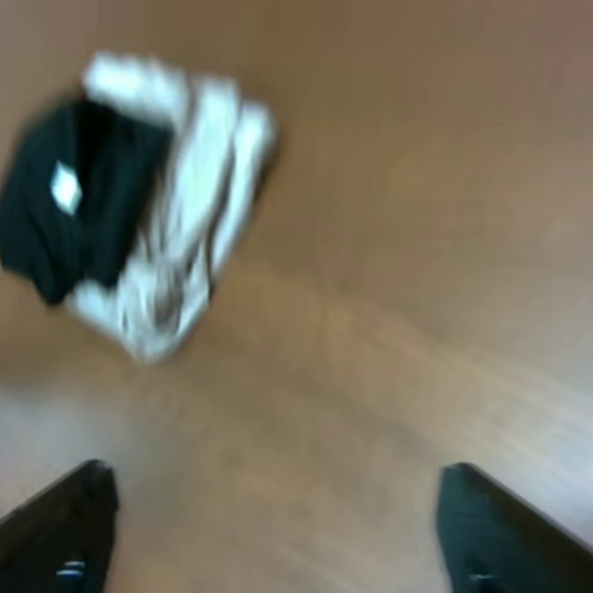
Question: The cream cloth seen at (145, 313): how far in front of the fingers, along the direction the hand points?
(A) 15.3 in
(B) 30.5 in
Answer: A

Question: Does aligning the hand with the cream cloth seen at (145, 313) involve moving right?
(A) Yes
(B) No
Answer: B

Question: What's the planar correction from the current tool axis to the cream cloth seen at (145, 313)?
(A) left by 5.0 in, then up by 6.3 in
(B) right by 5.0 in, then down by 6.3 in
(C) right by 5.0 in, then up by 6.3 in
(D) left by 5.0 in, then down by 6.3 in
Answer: D

